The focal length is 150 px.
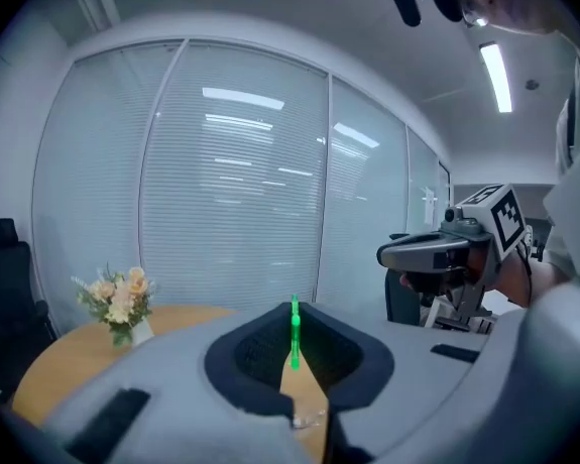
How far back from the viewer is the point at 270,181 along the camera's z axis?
84.4 cm

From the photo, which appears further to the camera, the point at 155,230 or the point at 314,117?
the point at 314,117

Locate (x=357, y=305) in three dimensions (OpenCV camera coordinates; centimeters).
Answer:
(60.0, 65.7, 121.8)

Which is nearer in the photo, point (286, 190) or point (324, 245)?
point (286, 190)

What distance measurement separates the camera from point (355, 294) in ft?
3.90

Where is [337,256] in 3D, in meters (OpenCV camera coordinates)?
(0.342, 0.180, 1.065)

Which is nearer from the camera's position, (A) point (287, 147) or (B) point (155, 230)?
(B) point (155, 230)

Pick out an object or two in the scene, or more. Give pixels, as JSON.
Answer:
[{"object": "star stick", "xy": [296, 332]}]

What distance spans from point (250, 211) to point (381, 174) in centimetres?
115.8

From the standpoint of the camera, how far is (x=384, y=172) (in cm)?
118.5

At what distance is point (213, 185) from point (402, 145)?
1.85 m

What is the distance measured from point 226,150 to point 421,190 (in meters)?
2.10

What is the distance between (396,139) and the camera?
123.6 centimetres

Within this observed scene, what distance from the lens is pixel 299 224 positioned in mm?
939

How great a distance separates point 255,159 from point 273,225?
0.39 meters

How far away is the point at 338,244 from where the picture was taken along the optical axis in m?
1.06

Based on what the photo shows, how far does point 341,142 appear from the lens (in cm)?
98.4

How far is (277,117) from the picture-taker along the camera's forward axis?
0.80 metres
